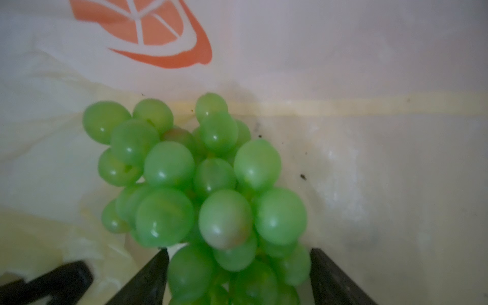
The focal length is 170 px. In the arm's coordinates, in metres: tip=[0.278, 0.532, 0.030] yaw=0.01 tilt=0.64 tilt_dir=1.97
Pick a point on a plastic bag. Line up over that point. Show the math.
Plastic bag: pixel (358, 81)
Spot straight below the gripper: (244, 247)
Gap right in the image ~ 0.072 m
Gap up in the image ~ 0.095 m
Image right, in the arm's axes = (cos(yaw), sin(yaw)) = (cos(0.01), sin(0.01)) = (1.000, 0.010)
Image up, in the arm's axes = (-sin(yaw), cos(yaw)) = (-0.010, 1.000)
Move = gap right * image right + gap up * image up = 0.072 * (1.000, 0.010) + 0.095 * (-0.010, 1.000) = (0.071, 0.096) m
Target = tip + move = (0.278, 0.532) + (0.071, 0.096) = (0.349, 0.628) m
Length of the move = sqrt(0.071**2 + 0.096**2) = 0.119 m
Lined up before the move (within 0.02 m)? 0.119 >= 0.02, so no
